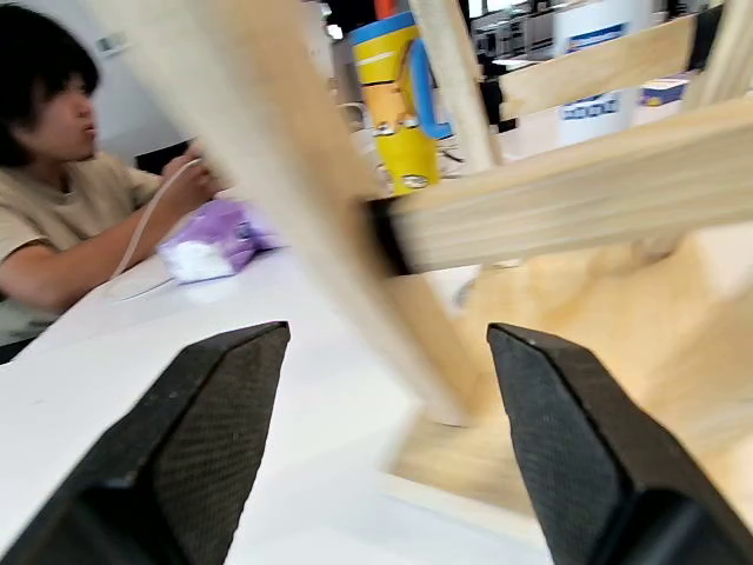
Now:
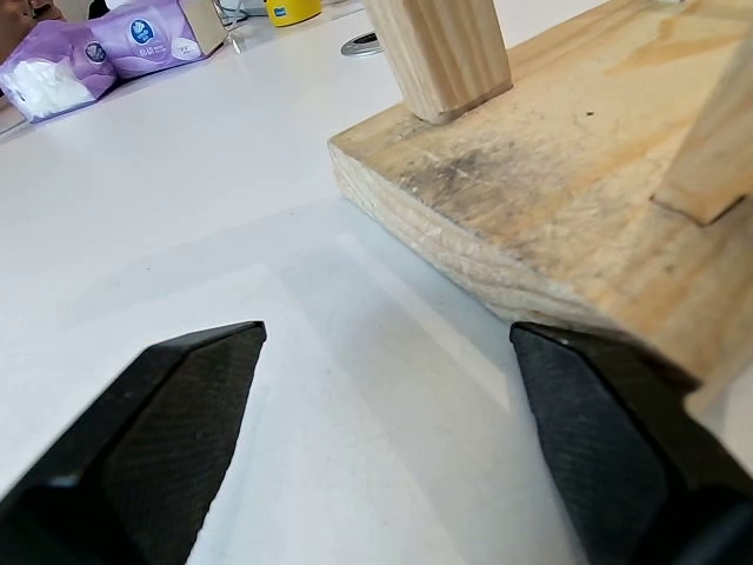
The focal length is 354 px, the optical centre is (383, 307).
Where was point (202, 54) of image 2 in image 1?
hidden
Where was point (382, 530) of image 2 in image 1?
out of view
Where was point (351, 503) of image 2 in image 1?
out of view
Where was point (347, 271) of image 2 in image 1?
out of view
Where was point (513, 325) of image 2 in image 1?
on the gripper
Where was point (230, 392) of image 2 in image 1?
on the gripper
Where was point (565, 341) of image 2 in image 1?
on the gripper
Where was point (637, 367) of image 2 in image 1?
on the gripper
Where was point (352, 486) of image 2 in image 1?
out of view
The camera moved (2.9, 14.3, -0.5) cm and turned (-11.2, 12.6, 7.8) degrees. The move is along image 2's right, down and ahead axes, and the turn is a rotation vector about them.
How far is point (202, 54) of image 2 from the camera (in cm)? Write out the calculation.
Match in image 1: hidden, so can't triangulate
Estimated depth ≈ 43.0 cm
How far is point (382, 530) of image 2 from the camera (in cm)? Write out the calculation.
Match in image 1: out of view, so can't triangulate
Estimated depth ≈ 8.1 cm
